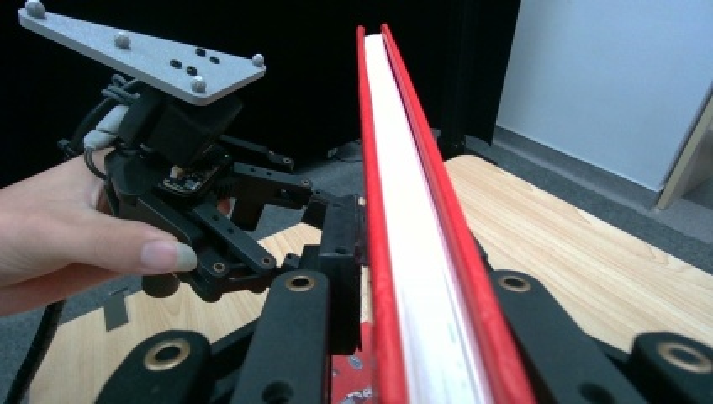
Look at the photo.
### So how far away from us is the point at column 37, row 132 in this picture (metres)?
1.0

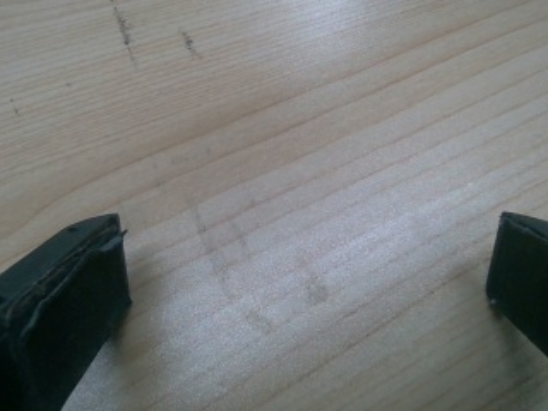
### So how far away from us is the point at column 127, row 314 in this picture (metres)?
0.1

